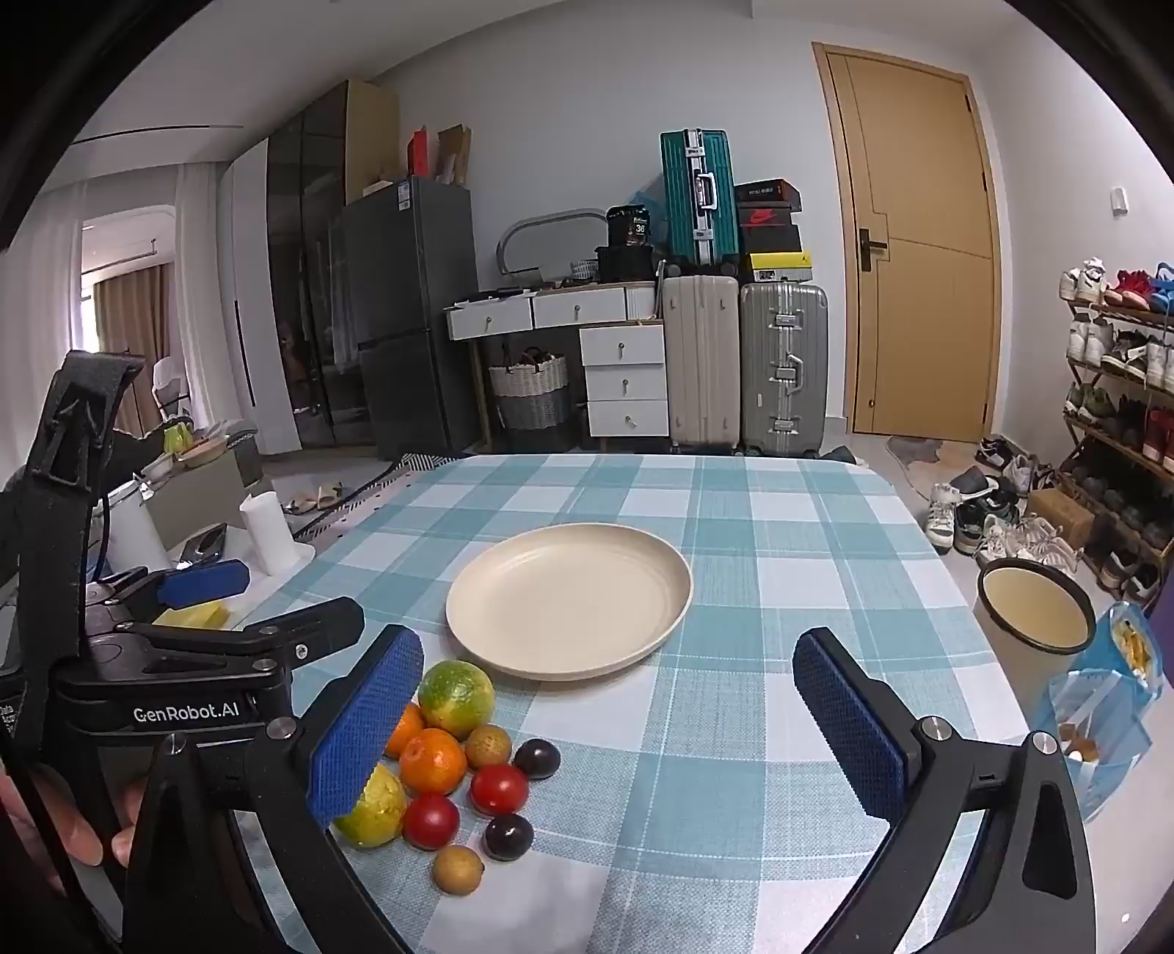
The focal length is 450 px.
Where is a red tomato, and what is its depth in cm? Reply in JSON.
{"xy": [499, 789], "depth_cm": 19.6}
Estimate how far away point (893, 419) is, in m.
2.090
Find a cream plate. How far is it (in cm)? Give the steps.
Position in the image: (569, 601)
Edge pixels: (447, 601), (690, 601)
Apparent span = 690 - 447 = 243 px
Physical span ≈ 19.6 cm
Distance = focal length · physical span / apparent span = 450 · 19.6 / 243 = 36.3 cm
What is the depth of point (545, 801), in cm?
21.0
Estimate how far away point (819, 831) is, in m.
0.172
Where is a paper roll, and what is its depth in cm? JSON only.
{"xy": [263, 514], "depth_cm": 57.4}
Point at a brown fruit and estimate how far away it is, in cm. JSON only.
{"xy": [486, 746], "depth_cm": 22.5}
